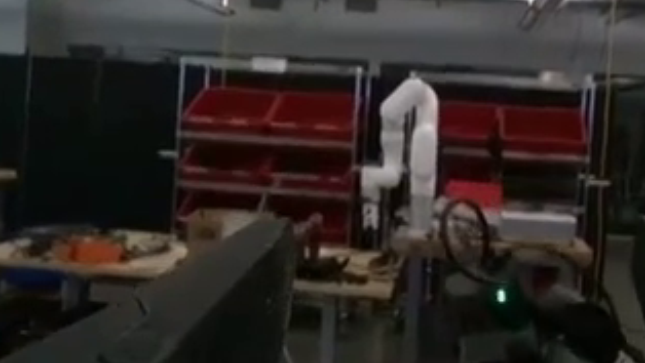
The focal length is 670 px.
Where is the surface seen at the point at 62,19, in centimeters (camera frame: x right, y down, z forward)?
(-196.0, -125.0, 532.2)

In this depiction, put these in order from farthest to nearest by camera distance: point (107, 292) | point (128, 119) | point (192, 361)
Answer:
point (128, 119)
point (107, 292)
point (192, 361)

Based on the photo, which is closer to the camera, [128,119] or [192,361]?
[192,361]

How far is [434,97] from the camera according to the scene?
262.5 centimetres

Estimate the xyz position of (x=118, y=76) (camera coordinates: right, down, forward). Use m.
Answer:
(-1.273, -0.671, 4.395)

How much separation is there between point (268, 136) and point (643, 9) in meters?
3.219

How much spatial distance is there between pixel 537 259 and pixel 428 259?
0.438 m

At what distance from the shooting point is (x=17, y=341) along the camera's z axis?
2883mm

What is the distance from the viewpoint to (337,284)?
277.7 centimetres

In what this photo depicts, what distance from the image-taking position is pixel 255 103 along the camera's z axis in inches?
172.80

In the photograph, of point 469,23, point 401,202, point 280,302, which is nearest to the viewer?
point 280,302

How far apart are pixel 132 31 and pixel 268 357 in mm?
5517

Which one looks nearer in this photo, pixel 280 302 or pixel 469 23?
pixel 280 302

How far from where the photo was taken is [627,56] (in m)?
5.040

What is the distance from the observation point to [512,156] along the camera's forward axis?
14.221 ft

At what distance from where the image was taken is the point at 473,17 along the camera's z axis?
5.030 m

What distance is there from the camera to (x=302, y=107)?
449.4 cm

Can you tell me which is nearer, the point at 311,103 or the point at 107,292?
the point at 107,292

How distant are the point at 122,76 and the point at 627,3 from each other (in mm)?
3818

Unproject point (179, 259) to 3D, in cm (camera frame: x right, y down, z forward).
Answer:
(-59.6, 32.9, 299.6)

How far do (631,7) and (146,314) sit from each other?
573.6cm

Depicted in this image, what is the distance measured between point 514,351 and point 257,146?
152.73 inches

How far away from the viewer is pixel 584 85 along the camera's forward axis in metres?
4.896
